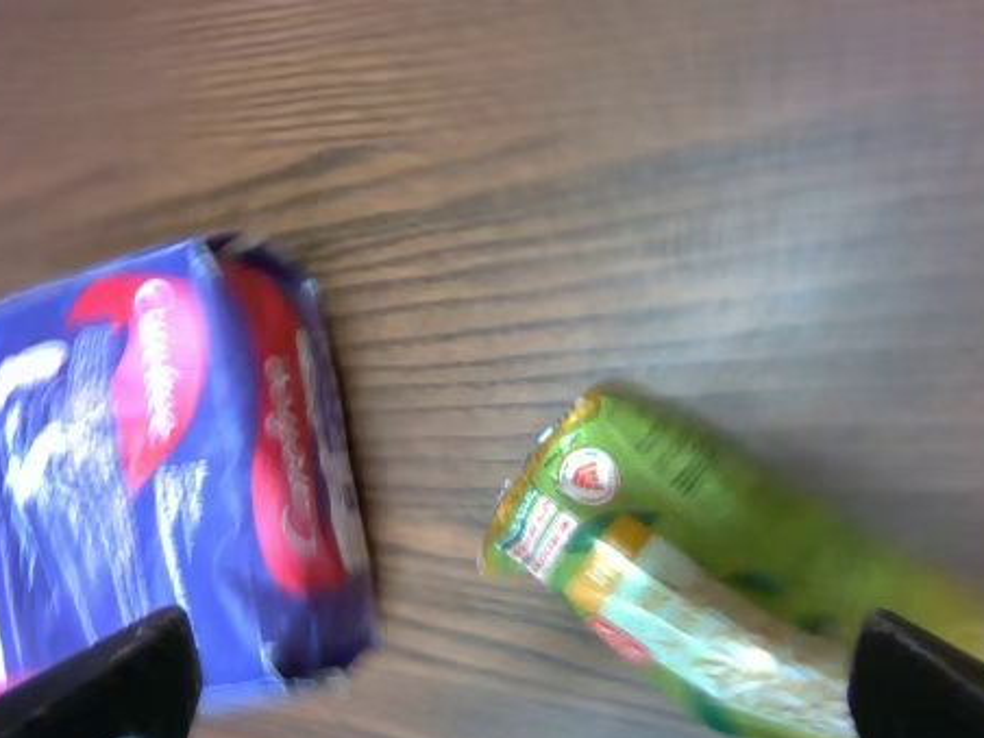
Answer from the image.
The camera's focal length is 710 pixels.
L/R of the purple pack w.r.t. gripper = left
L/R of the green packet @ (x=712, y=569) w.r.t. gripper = right
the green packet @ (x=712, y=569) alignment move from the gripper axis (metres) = 0.043 to the right / 0.033 down
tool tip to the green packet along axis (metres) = 0.057
